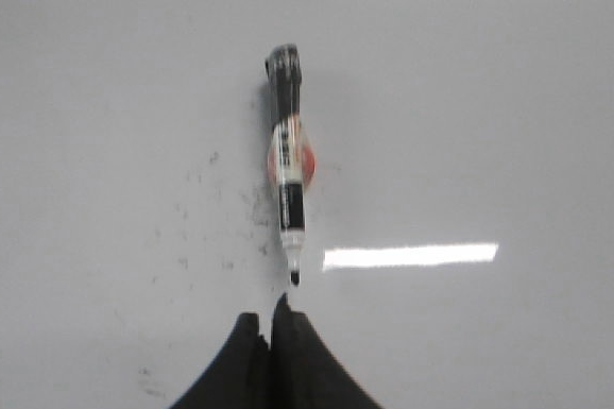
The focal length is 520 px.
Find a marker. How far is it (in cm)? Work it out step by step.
Position in the image: (285, 162)
Edge pixels: (284, 46), (289, 271)
Apparent size = √((289 − 284)² + (271 − 46)²) = 225 px
Actual size ≈ 13.3 cm
Distance = focal length × actual size / apparent size = 520 × 13.3 / 225 = 30.7 cm
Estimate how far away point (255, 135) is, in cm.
33.5
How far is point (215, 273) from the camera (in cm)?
32.5
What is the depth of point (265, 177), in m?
0.332
